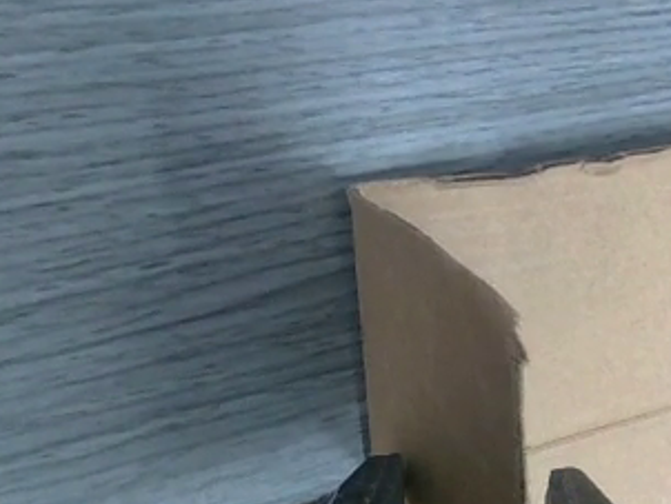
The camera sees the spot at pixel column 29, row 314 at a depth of 14.0 cm.
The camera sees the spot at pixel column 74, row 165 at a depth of 13.7 cm.
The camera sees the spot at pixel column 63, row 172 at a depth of 13.7 cm.
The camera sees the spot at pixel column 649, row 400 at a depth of 18.0 cm.
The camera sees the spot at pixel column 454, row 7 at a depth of 14.9 cm.
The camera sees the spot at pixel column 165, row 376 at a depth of 14.8 cm.
